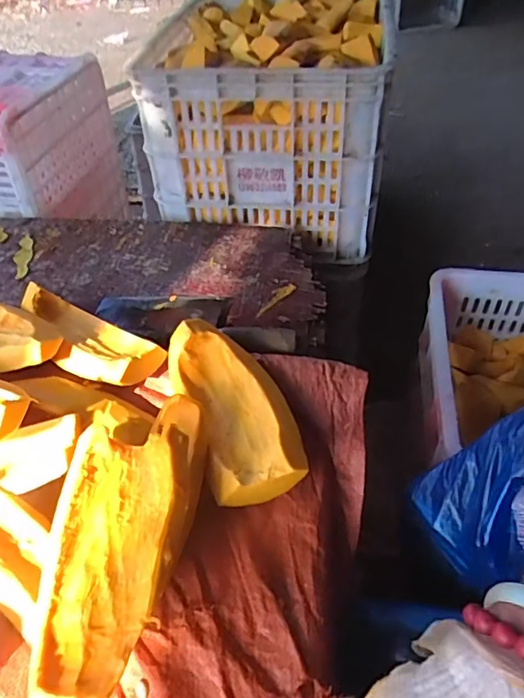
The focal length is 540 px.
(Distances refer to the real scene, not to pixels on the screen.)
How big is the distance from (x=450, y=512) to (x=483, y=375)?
0.389m

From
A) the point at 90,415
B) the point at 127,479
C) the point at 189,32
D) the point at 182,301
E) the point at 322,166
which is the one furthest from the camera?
the point at 189,32

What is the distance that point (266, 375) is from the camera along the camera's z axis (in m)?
0.539

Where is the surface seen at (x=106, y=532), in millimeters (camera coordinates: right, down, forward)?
(-118, 140, 414)

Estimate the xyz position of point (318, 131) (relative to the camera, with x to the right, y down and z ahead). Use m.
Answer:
(0.075, -0.290, 0.723)

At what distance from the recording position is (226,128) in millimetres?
744

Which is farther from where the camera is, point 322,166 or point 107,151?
point 107,151

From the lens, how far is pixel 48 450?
476 millimetres

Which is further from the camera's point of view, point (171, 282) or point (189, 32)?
point (189, 32)

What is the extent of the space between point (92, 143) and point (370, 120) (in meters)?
0.571

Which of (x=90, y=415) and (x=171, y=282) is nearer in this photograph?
(x=90, y=415)

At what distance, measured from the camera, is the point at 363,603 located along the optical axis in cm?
47.5

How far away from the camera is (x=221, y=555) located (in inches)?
17.58

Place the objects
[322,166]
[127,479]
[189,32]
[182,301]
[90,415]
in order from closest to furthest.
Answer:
[127,479], [90,415], [182,301], [322,166], [189,32]

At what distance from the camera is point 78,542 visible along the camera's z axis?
0.405 metres

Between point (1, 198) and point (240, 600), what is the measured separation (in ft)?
2.365

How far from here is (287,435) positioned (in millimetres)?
477

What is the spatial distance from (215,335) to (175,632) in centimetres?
27.2

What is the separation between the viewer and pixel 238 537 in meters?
0.456

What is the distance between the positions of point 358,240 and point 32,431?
561 millimetres

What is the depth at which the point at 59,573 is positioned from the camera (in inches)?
15.22

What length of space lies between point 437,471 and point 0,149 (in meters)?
0.729

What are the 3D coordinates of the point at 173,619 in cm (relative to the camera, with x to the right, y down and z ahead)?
(-6.7, 20.6, 41.4)
